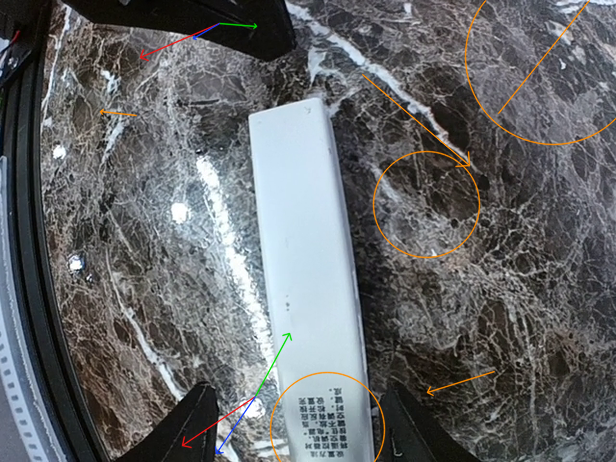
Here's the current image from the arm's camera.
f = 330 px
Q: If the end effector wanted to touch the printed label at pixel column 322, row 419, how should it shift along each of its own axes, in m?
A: 0.008 right, 0.011 down and 0.001 back
